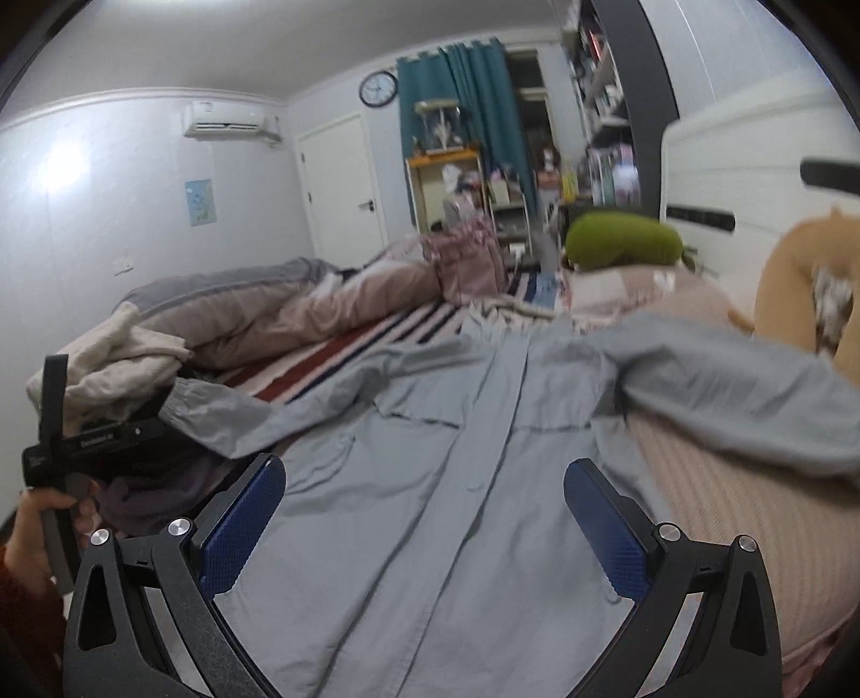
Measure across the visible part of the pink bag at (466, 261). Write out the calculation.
Actual size ≈ 21.2 cm
Edge pixels: (435, 272), (500, 251)
Size in the image = sqrt((500 - 435)^2 + (272 - 251)^2) = 68 px
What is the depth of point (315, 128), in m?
2.846
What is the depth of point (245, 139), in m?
2.403
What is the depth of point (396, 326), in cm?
91.6
